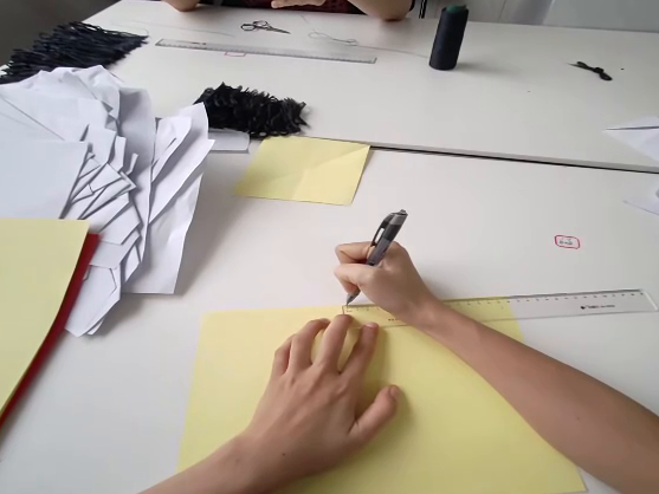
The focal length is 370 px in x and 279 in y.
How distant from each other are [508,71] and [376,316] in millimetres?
656

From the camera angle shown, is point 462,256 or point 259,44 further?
point 259,44

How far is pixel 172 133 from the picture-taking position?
465mm

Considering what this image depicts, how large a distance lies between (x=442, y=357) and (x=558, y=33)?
91.4 cm

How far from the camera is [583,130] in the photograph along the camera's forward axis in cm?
53.5

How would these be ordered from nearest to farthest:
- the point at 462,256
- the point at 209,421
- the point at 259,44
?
1. the point at 209,421
2. the point at 462,256
3. the point at 259,44

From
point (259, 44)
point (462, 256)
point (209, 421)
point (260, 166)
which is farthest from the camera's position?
point (259, 44)

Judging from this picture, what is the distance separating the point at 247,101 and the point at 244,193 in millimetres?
216

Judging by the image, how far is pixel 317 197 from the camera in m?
0.47

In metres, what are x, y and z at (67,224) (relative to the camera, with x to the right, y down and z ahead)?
(-0.272, -0.028, 0.423)

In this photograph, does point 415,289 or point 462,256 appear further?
point 462,256

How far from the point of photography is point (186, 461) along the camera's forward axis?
0.901 ft

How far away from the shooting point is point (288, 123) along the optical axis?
55.7 centimetres

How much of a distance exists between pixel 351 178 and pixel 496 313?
0.28 metres

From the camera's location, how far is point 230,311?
0.36 m

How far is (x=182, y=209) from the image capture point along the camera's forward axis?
1.389ft

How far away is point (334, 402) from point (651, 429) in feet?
0.70

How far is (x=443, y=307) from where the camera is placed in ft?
0.99

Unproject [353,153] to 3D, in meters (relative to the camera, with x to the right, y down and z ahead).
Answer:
(0.035, -0.167, 0.526)

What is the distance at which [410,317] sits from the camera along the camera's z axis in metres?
0.30

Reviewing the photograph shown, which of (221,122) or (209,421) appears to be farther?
(221,122)

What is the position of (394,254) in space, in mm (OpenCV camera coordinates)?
(56, 10, 313)

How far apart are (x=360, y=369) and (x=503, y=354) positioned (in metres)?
0.12
